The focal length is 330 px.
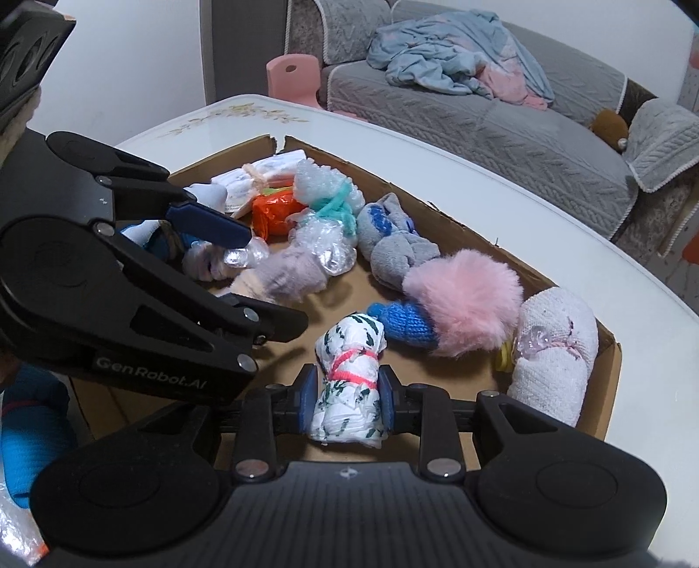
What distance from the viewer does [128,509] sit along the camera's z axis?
0.124 feet

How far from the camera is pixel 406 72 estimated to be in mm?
844

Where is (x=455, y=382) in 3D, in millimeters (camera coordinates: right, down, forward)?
(64, 45, 176)

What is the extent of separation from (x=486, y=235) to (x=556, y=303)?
14.2 centimetres

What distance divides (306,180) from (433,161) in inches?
8.60

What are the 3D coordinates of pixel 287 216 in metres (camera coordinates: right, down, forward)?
(-0.039, -0.060, 0.217)

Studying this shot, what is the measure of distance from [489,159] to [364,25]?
29.81 inches

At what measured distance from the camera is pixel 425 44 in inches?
33.96

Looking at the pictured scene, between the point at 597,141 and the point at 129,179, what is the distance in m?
1.322

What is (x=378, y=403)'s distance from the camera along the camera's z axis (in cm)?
13.0

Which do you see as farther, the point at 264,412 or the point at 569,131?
the point at 569,131

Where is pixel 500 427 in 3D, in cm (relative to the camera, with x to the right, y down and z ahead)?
(3.8, 3.0, 7.0)

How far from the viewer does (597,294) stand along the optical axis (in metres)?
0.238

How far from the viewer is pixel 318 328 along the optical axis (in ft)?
0.634

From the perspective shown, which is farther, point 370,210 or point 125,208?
point 370,210

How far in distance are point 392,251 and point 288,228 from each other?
0.071m

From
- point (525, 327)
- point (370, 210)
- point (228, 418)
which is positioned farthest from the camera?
point (370, 210)

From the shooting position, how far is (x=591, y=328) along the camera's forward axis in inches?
5.39

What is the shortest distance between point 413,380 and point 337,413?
6.5 centimetres

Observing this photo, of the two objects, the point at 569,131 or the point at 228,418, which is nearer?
the point at 228,418

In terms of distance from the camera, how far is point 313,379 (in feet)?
0.420

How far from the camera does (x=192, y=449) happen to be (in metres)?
0.061

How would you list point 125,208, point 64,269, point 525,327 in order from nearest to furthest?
point 64,269 → point 125,208 → point 525,327
